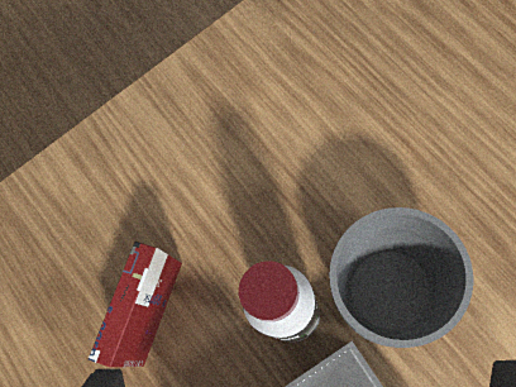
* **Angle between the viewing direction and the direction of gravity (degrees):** 21°
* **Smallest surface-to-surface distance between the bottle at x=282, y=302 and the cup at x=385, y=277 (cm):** 1 centimeter
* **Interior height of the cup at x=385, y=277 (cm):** 6 centimeters
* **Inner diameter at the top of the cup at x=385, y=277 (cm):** 8 centimeters
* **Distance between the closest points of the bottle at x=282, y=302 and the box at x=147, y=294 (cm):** 8 centimeters
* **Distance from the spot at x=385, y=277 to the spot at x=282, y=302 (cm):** 15 centimeters
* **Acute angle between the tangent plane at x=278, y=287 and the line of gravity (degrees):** 90°
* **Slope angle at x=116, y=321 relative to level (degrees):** 0°
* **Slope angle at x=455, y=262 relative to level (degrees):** 87°
